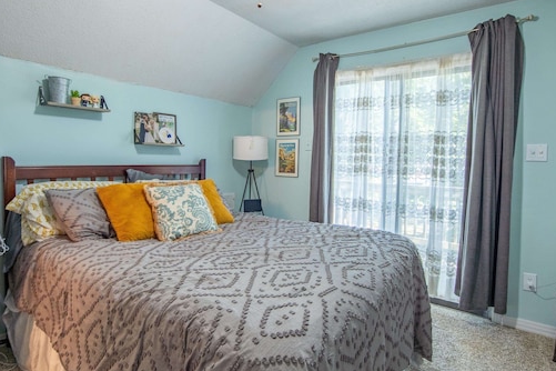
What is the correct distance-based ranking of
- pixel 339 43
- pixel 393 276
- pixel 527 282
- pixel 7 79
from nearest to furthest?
pixel 393 276
pixel 7 79
pixel 527 282
pixel 339 43

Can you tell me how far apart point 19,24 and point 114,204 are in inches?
51.9

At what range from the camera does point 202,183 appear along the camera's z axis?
274 centimetres

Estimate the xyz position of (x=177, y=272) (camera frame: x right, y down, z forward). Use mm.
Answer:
(-446, 382, 1468)

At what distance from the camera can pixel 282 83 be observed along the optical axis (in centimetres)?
381

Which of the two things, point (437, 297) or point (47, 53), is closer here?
point (47, 53)

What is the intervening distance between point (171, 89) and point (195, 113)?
379 mm

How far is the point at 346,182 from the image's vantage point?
11.0ft

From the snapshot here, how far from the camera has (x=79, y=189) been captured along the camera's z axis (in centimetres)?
224

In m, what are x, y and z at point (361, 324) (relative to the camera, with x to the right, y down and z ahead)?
(0.30, 0.51, 1.22)

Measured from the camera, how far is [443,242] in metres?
2.85

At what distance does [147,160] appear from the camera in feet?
10.1

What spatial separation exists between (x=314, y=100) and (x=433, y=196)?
5.00 feet

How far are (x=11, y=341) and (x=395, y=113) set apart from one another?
3326 mm

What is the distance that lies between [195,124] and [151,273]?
2.27 m

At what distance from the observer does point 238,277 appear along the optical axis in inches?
56.1

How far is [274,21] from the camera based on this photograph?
2.93 metres

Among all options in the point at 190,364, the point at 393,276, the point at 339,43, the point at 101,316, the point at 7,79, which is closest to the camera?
the point at 190,364

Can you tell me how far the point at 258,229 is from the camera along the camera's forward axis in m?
2.45

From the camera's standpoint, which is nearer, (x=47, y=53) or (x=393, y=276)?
(x=393, y=276)

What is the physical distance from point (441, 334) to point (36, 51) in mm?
3535

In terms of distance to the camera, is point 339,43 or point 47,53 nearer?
point 47,53

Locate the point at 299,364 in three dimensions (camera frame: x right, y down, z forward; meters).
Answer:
(0.06, 0.48, 0.91)
